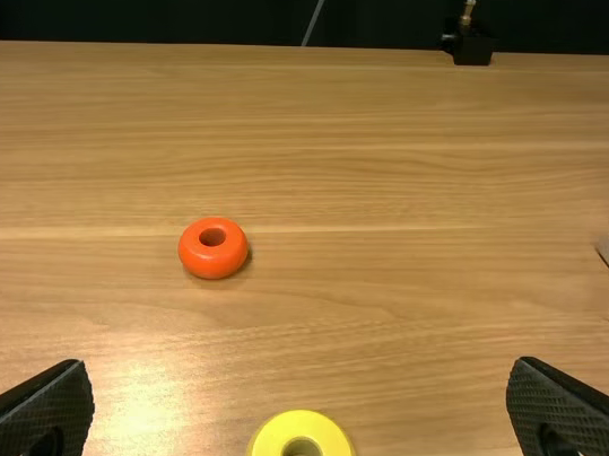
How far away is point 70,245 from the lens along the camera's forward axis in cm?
28.7

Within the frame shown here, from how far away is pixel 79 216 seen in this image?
0.309 meters

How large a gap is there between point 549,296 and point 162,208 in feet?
0.884

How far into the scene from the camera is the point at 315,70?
1.713ft

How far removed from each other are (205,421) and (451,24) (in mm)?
574

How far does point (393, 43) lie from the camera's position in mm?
609

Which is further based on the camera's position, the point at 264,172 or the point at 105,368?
the point at 264,172

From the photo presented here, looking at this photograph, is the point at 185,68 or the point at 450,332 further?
the point at 185,68

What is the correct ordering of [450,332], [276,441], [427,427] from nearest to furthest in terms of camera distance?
[276,441], [427,427], [450,332]

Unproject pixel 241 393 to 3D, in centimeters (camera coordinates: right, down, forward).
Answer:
(-3.2, 8.3, 21.9)

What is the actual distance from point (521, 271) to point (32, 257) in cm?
32.0

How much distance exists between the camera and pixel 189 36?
0.572 m

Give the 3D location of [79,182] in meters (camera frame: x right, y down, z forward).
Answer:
(-0.174, -0.035, 0.338)

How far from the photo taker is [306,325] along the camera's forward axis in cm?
25.3

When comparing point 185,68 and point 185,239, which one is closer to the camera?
point 185,239

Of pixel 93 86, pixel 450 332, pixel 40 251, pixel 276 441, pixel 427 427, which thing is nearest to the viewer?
pixel 276 441

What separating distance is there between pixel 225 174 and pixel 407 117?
7.97 inches

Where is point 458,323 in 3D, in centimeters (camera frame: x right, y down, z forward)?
(9.1, 5.6, 26.1)

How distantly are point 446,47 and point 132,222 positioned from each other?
481 millimetres

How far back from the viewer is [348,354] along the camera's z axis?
24.0cm

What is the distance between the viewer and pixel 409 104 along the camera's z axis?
1.545 ft

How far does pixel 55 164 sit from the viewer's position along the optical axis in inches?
13.91

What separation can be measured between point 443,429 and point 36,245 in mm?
268
